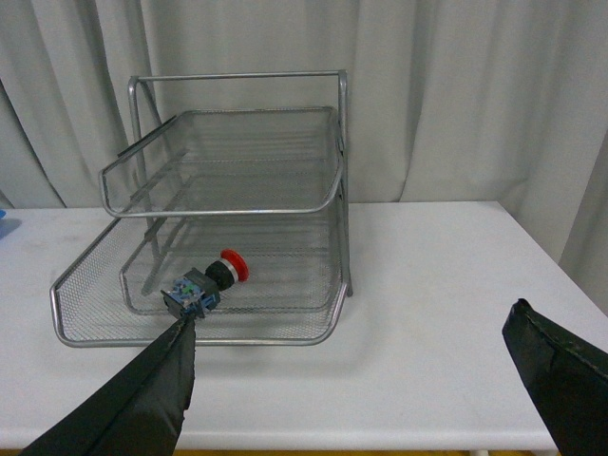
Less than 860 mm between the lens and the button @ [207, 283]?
yep
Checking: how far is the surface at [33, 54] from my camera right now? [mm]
592
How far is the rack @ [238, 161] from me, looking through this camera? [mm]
691
